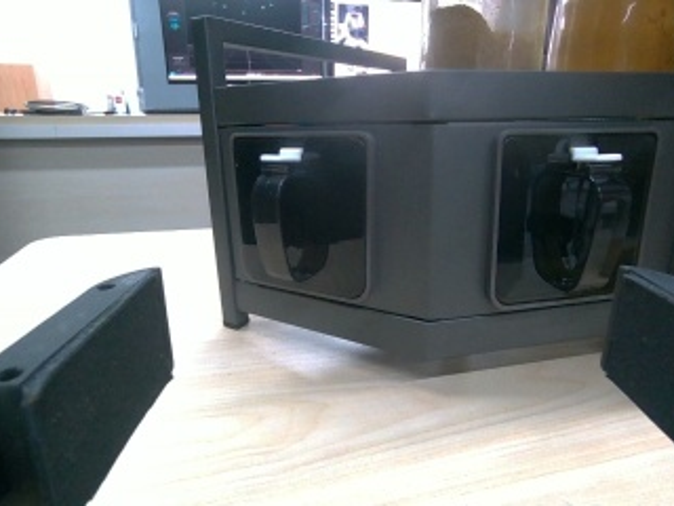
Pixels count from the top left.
Estimate the distance between the camera and the spot at x=325, y=232. In centimetres, please. Round it. Write numbers in words. nineteen centimetres
How far away from the viewer does the spot at x=557, y=222 sit in centimetres? Round it. Write numbers in words. seventeen centimetres
i need the depth for the spot at x=531, y=433
In centimetres, please. Round it. Write numbers in words. sixteen centimetres
how far between the spot at x=325, y=232 and the spot at x=557, y=222
In centimetres, please. Round it. Write numbers in words. nine centimetres
Camera-to-spot at x=194, y=129 range in centimetres? Round it. Write numbers in words. one hundred fifty centimetres
What distance is the spot at x=173, y=315 from the camera at in centimetres? Round it. Write numbers in words. twenty-seven centimetres
Tell me how far into the scene the spot at x=150, y=254 sits, measured from the camera. In centimetres, please. Round it. Write numbers in words. forty-one centimetres
Say how far the spot at x=150, y=254 is from the spot at x=519, y=304. In centimetres, please. Round it. Write numbers in words. thirty-three centimetres
